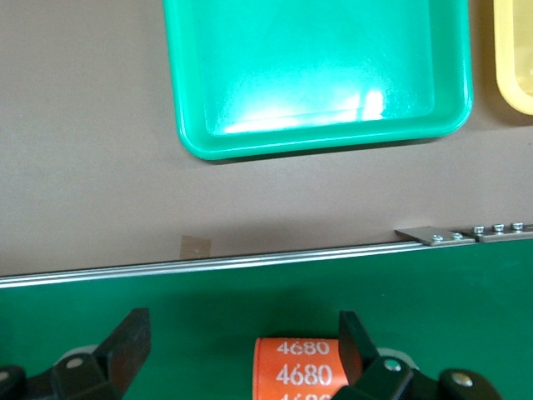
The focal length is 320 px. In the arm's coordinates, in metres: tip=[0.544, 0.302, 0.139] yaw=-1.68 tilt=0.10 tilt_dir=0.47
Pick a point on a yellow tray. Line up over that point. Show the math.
Yellow tray: at (513, 14)
Spot straight below the gripper: (258, 278)
Gap right in the picture: about 0.225 m
Gap up in the picture: about 0.217 m
Picture right, in the arm's axes = (cos(yaw), sin(yaw)) = (cos(-1.68), sin(-1.68)) = (-0.109, -0.994)
Picture up, in the arm's axes = (-sin(yaw), cos(yaw)) = (0.994, -0.109)
Move = gap right * picture right + gap up * picture up = 0.225 * (-0.109, -0.994) + 0.217 * (0.994, -0.109) = (0.191, -0.247) m
Goal = tip + move = (0.544, 0.302) + (0.191, -0.247) = (0.735, 0.055) m
Length of the move = sqrt(0.191^2 + (-0.247)^2) = 0.312 m
Lined up already (within 0.02 m)? 0.312 >= 0.02, so no
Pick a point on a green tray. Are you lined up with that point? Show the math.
Green tray: at (275, 75)
Spot straight below the gripper: (258, 278)
Gap right in the picture: about 0.013 m
Gap up in the picture: about 0.170 m
Picture right, in the arm's axes = (cos(yaw), sin(yaw)) = (cos(-1.68), sin(-1.68)) = (-0.109, -0.994)
Picture up, in the arm's axes = (-sin(yaw), cos(yaw)) = (0.994, -0.109)
Move = gap right * picture right + gap up * picture up = 0.013 * (-0.109, -0.994) + 0.170 * (0.994, -0.109) = (0.168, -0.031) m
Goal = tip + move = (0.544, 0.302) + (0.168, -0.031) = (0.712, 0.271) m
Length of the move = sqrt(0.168^2 + (-0.031)^2) = 0.171 m
Lined up (within 0.02 m)? 0.171 >= 0.02, so no
